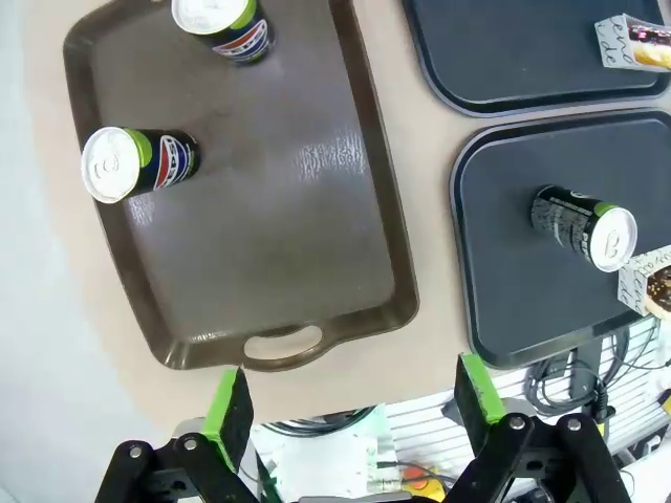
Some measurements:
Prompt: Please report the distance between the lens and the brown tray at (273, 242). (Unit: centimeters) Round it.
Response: About 36 centimeters

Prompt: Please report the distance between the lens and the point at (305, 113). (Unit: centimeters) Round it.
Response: About 32 centimeters

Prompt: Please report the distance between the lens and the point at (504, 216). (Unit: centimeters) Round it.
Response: About 35 centimeters

